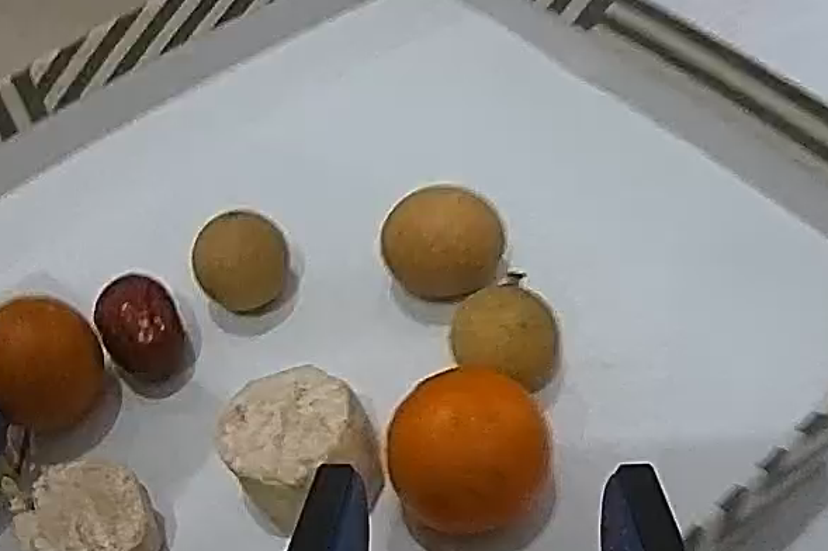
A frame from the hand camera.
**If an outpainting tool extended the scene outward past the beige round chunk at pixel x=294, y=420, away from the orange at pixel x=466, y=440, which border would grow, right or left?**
left

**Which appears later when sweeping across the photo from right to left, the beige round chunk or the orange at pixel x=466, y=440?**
the beige round chunk

